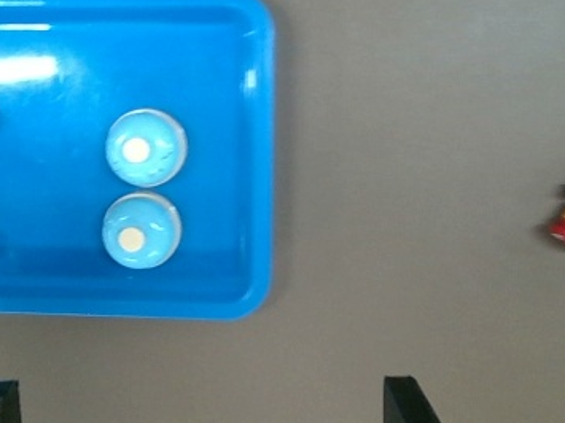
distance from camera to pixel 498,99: 50.3 cm
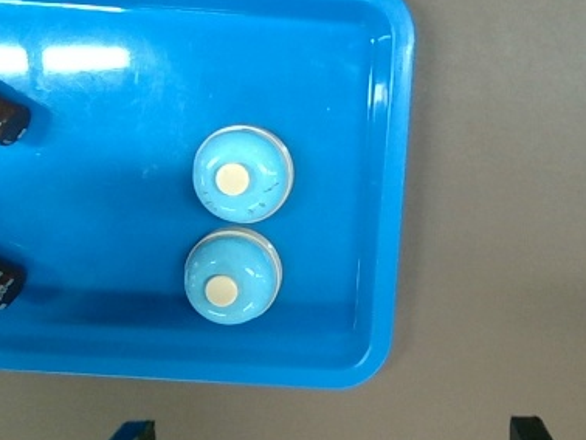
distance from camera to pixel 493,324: 41.4 cm
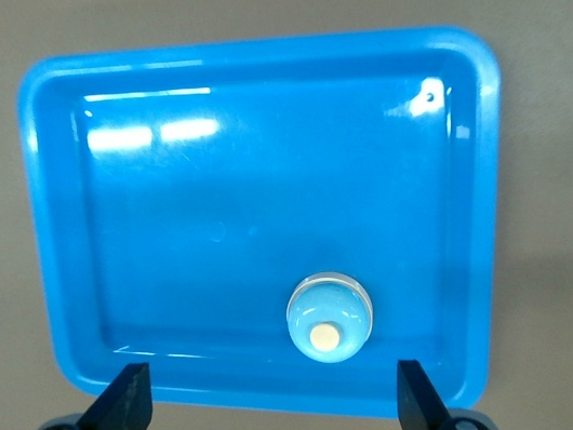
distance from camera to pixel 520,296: 29.5 cm
